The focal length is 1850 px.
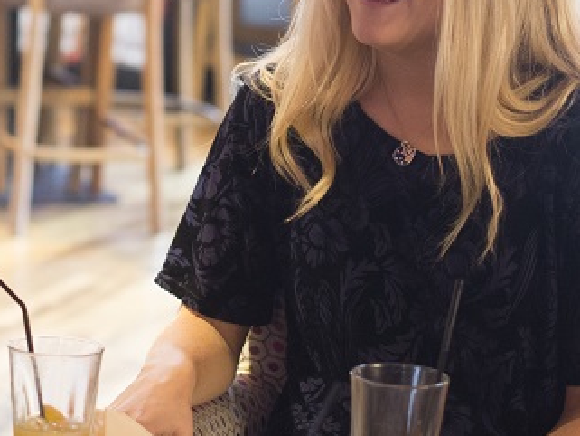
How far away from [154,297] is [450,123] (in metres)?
2.80

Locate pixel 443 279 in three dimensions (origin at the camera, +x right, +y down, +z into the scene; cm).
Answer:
(16, 6, 197)

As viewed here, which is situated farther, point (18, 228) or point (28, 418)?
point (18, 228)

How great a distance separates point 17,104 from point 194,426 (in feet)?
11.2

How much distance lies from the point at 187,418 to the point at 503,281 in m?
0.36

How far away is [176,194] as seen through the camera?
589 centimetres

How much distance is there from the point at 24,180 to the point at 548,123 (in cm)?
341

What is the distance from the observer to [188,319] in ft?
6.70

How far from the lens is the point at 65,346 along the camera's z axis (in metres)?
1.57

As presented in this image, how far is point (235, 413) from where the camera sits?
6.79 ft

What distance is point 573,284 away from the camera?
6.39 ft

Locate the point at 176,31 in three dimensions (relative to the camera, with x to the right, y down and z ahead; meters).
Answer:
(-0.41, -0.68, 6.76)

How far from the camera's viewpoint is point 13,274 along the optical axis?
4808mm

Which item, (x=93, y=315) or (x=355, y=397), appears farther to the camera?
(x=93, y=315)

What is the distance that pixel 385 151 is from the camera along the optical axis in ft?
6.59

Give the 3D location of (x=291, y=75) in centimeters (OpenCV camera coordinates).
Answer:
(0, -16, 206)

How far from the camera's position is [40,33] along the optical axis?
4.97 meters

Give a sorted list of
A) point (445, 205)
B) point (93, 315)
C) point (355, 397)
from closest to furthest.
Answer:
1. point (355, 397)
2. point (445, 205)
3. point (93, 315)

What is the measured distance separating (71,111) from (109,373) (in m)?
3.23

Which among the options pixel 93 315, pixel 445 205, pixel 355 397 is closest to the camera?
pixel 355 397

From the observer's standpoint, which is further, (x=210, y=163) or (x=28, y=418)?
(x=210, y=163)

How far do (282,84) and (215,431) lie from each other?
393 millimetres

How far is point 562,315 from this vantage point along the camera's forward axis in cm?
196
